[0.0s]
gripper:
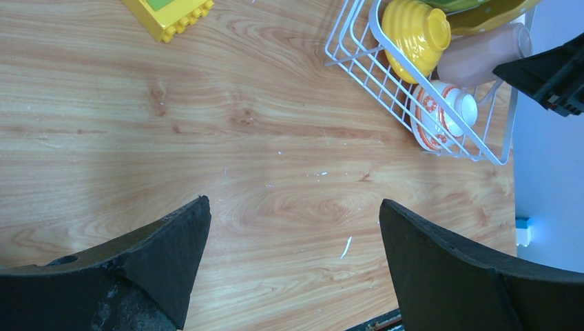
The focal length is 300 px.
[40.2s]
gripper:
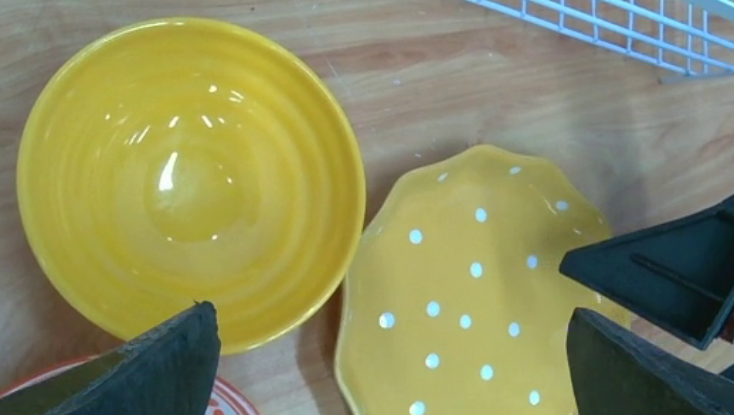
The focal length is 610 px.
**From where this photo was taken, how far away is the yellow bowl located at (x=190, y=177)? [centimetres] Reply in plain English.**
The distance from the camera to the yellow bowl located at (x=190, y=177) is 25.6 centimetres.

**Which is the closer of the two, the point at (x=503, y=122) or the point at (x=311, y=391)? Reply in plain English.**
In this photo, of the point at (x=503, y=122) and the point at (x=311, y=391), the one closer to the camera is the point at (x=311, y=391).

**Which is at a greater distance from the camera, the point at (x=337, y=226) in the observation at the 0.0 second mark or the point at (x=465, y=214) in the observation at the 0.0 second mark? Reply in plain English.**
Of the point at (x=337, y=226) in the observation at the 0.0 second mark and the point at (x=465, y=214) in the observation at the 0.0 second mark, the camera is farther from the point at (x=465, y=214) in the observation at the 0.0 second mark.

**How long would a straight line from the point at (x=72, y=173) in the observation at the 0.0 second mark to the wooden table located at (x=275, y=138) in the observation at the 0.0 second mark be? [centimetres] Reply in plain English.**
The wooden table located at (x=275, y=138) in the observation at the 0.0 second mark lies at a distance from the point at (x=72, y=173) in the observation at the 0.0 second mark of about 19.4 centimetres.

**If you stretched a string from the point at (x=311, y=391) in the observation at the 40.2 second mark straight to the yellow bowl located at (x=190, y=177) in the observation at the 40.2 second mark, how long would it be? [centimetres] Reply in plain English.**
The 3D distance between the point at (x=311, y=391) in the observation at the 40.2 second mark and the yellow bowl located at (x=190, y=177) in the observation at the 40.2 second mark comes to 11.5 centimetres.

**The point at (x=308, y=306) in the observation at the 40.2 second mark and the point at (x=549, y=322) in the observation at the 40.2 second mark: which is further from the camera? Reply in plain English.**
As for the point at (x=308, y=306) in the observation at the 40.2 second mark and the point at (x=549, y=322) in the observation at the 40.2 second mark, the farther away is the point at (x=549, y=322) in the observation at the 40.2 second mark.

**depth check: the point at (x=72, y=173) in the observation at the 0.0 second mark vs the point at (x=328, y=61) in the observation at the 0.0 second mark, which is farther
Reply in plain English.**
Of the two, the point at (x=72, y=173) in the observation at the 0.0 second mark and the point at (x=328, y=61) in the observation at the 0.0 second mark, the farther is the point at (x=328, y=61) in the observation at the 0.0 second mark.

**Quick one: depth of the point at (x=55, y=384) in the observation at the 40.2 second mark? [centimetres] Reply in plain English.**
Looking through the camera, the point at (x=55, y=384) in the observation at the 40.2 second mark is about 9.5 centimetres away.

